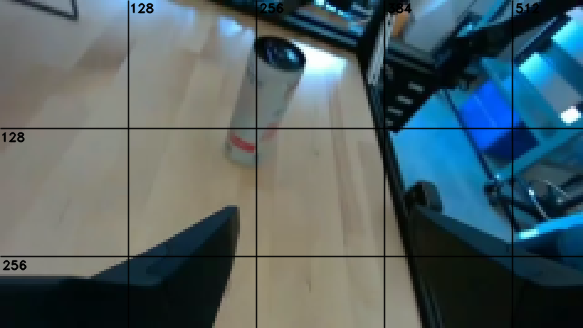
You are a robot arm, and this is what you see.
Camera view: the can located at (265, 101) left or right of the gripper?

Left.

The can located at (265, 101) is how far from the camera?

0.303 metres.

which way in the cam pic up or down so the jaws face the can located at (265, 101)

Up.

